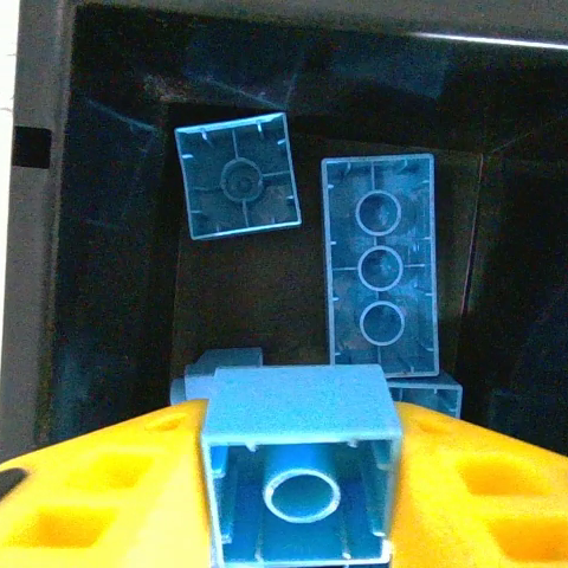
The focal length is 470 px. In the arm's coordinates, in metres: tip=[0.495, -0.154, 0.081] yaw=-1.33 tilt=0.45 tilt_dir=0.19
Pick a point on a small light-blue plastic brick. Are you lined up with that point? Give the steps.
Small light-blue plastic brick: at (301, 440)
Where the gripper would land: (300, 426)
Offset right in the image ≈ -0.001 m
Offset up in the image ≈ 0.006 m, ignoring height (the point only appears below the landing spot because of the viewpoint)
Image right, in the arm's axes = (cos(yaw), sin(yaw)) = (cos(-1.33), sin(-1.33)) = (0.238, -0.971)
Image up, in the arm's axes = (-sin(yaw), cos(yaw)) = (0.971, 0.238)
Move = offset right * image right + offset up * image up = -0.001 * (0.238, -0.971) + 0.006 * (0.971, 0.238) = (0.006, 0.002) m
Target = tip + move = (0.495, -0.154) + (0.006, 0.002) = (0.501, -0.152) m
Length of the move = sqrt(0.006^2 + 0.002^2) = 0.006 m
Lined up (within 0.02 m)? 0.006 < 0.02, so yes
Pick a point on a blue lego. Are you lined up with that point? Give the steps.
Blue lego: at (376, 195)
Where the gripper would land: (300, 426)
Offset right in the image ≈ 0.023 m
Offset up in the image ≈ 0.053 m
Image right, in the arm's axes = (cos(yaw), sin(yaw)) = (cos(-1.33), sin(-1.33)) = (0.238, -0.971)
Image up, in the arm's axes = (-sin(yaw), cos(yaw)) = (0.971, 0.238)
Move = offset right * image right + offset up * image up = 0.023 * (0.238, -0.971) + 0.053 * (0.971, 0.238) = (0.057, -0.010) m
Target = tip + move = (0.495, -0.154) + (0.057, -0.010) = (0.552, -0.164) m
Length of the move = sqrt(0.057^2 + (-0.010)^2) = 0.058 m
Lined up (within 0.02 m)? 0.058 >= 0.02, so no
